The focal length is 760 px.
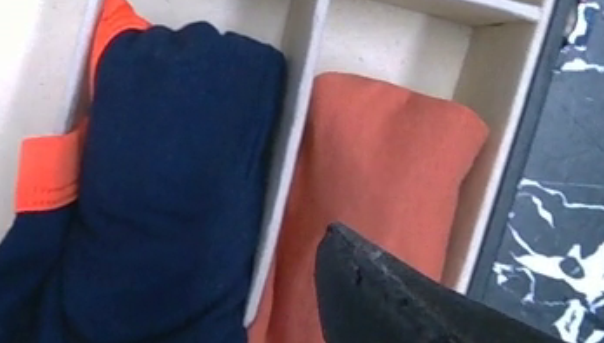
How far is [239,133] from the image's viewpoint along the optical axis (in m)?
0.203

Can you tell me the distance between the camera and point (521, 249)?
0.277 meters

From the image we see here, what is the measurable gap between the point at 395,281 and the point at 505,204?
0.535 feet

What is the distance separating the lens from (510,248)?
0.905ft

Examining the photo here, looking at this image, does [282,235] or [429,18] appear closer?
[282,235]

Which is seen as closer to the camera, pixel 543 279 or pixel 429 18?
pixel 429 18

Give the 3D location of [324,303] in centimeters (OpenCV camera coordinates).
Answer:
(0.4, 2.5, 14.6)

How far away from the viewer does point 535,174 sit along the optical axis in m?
0.273

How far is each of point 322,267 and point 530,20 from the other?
10.8 centimetres

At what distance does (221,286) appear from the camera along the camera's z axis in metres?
0.205

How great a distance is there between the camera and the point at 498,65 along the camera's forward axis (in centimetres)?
23.1

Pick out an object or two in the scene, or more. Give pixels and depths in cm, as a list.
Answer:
- rolled navy underwear (148, 213): 19.9 cm
- rust-orange underwear (375, 176): 20.8 cm

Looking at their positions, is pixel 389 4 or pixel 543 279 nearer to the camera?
pixel 389 4

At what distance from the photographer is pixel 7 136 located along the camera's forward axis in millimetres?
238

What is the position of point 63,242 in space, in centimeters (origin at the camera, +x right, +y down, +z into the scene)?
(-6.5, 2.0, 19.7)

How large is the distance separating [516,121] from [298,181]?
0.060 meters

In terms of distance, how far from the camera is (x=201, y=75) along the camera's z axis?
19.8cm

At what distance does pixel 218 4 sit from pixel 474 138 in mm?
89
